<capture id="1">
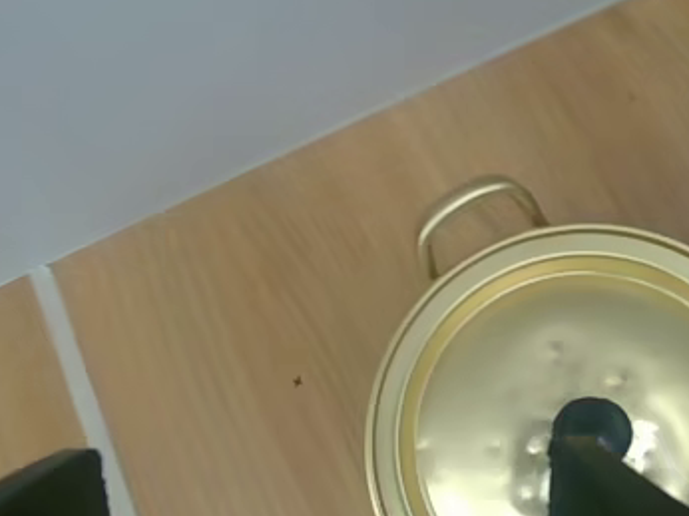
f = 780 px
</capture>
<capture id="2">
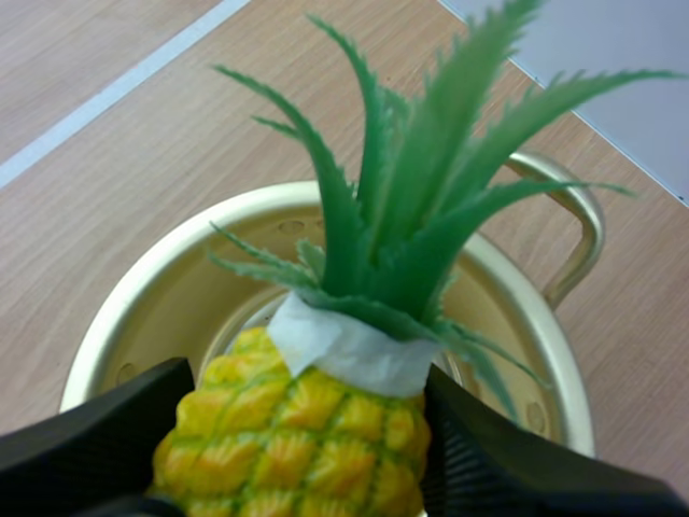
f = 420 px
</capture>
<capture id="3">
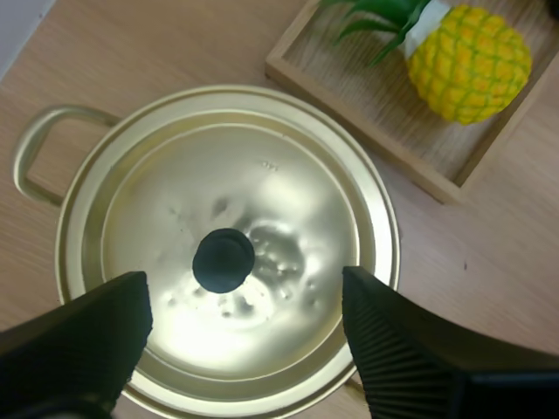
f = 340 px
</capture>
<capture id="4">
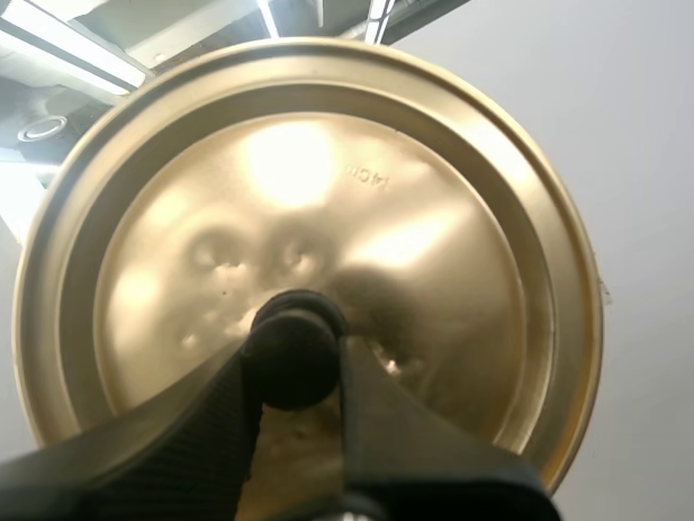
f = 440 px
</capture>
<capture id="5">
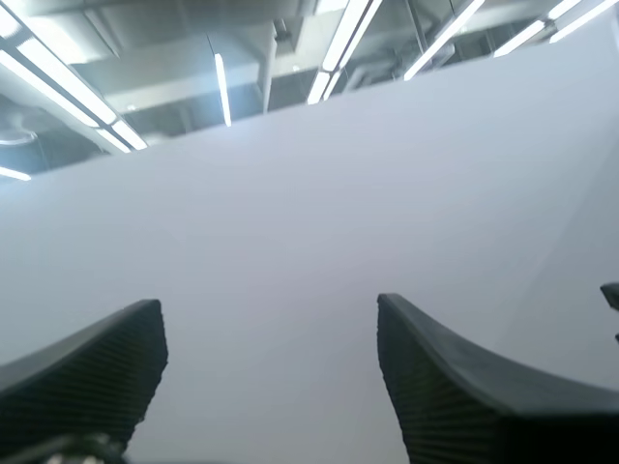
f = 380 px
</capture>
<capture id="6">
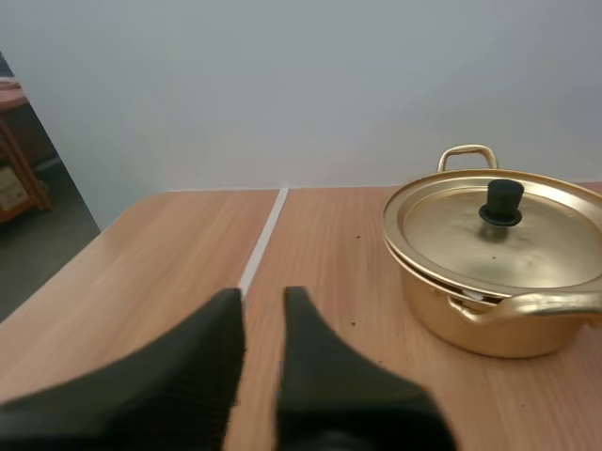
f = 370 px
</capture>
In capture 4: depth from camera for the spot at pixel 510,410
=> About 15 centimetres.
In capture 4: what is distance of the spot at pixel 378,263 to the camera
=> About 15 centimetres.
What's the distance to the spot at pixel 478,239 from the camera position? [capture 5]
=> About 61 centimetres.
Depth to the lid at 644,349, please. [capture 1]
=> About 28 centimetres.
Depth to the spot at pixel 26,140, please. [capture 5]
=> About 251 centimetres.
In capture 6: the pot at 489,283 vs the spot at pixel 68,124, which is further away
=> The spot at pixel 68,124.
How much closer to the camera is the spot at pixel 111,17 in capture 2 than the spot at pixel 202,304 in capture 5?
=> 34 centimetres.
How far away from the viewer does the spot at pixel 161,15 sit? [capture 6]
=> About 41 centimetres.
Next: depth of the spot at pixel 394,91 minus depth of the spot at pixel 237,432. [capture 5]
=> About 14 centimetres.
